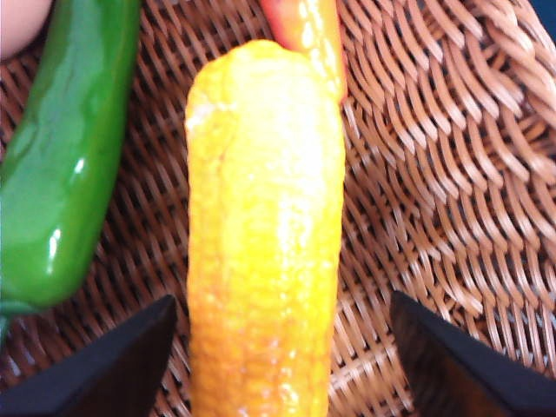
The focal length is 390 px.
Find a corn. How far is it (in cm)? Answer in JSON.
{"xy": [265, 235], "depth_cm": 10.0}
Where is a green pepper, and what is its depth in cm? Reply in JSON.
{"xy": [60, 174], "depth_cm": 11.8}
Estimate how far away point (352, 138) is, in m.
0.154
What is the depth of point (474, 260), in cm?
14.1
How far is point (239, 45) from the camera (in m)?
0.155
